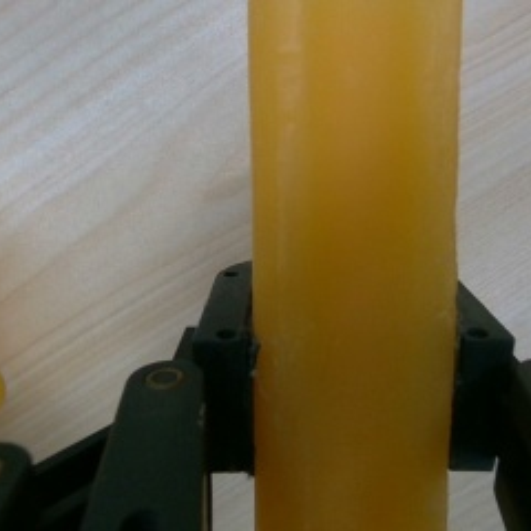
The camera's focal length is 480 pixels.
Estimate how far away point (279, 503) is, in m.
0.077
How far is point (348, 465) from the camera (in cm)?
7.2
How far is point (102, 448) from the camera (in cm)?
6.8
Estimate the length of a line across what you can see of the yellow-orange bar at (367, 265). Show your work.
True span ≈ 3.1 cm
Endpoints: (255, 265), (454, 265)
Span in the image = 454 − 255 = 199 px
